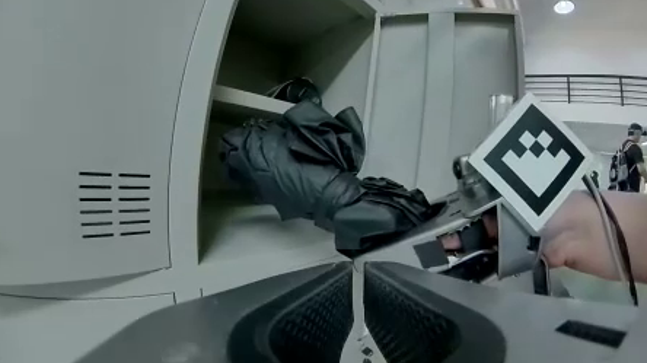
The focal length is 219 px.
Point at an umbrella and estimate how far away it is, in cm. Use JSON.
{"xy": [312, 166], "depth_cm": 21.1}
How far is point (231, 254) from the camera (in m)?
0.243
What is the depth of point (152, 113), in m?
0.160
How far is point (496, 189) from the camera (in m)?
0.119
